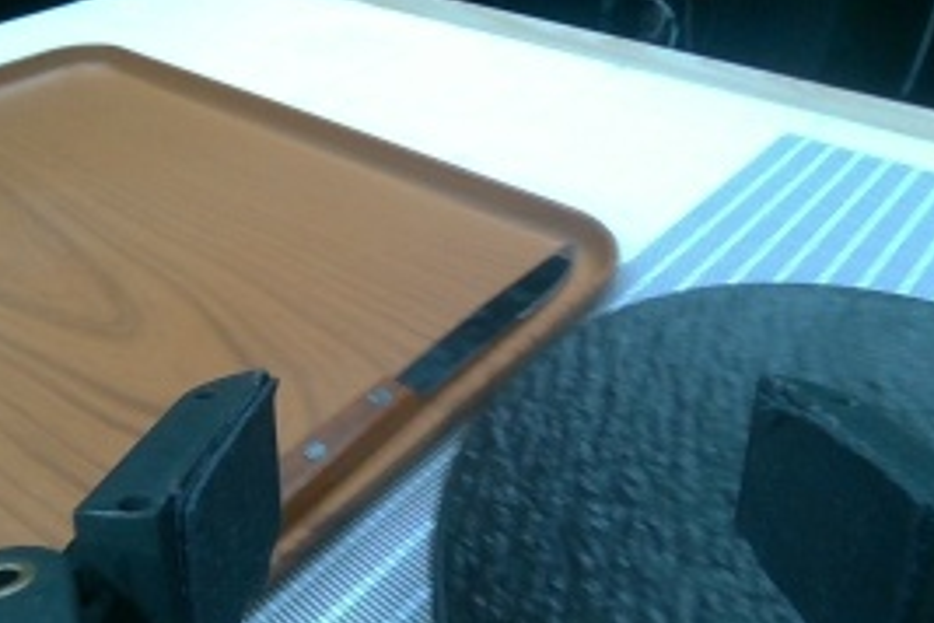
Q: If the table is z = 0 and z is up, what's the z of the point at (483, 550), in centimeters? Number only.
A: 2.0
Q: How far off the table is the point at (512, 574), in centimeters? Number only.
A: 1.8
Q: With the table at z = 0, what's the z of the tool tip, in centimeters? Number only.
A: 7.7
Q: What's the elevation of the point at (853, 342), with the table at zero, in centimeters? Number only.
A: 1.8
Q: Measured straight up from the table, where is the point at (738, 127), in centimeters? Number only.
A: 0.0
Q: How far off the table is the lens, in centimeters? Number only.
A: 16.0
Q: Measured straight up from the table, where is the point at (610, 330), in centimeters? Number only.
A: 2.1
